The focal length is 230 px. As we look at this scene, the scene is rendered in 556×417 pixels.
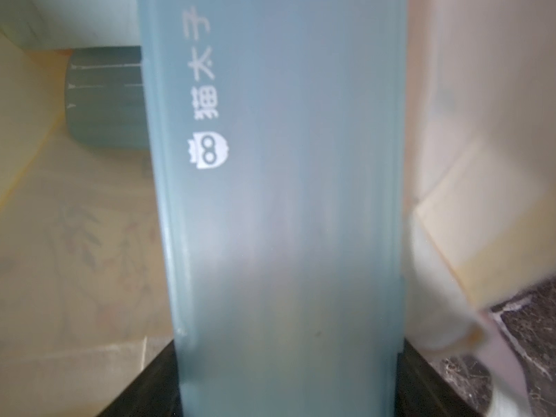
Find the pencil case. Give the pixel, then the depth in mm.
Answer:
(279, 216), 71 mm

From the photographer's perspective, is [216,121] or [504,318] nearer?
[216,121]

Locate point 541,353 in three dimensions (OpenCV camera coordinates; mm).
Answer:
(180, 92, 151)

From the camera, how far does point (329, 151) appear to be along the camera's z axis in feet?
0.228

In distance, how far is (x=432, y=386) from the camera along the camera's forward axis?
0.062m

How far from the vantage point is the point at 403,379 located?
0.073 meters

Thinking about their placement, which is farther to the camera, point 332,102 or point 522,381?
point 522,381

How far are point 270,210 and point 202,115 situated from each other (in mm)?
31

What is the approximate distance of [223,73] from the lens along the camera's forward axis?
6.4cm

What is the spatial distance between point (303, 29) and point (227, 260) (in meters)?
0.065

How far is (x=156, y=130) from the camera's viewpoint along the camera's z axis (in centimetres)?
6.7

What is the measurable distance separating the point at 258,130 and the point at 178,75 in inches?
0.97

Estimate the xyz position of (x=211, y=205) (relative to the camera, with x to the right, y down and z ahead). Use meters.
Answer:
(-0.020, -0.001, 0.070)

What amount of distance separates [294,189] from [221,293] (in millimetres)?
39

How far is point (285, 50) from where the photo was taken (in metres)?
0.064

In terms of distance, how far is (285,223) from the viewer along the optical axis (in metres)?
0.072

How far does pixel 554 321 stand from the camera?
15.1 cm
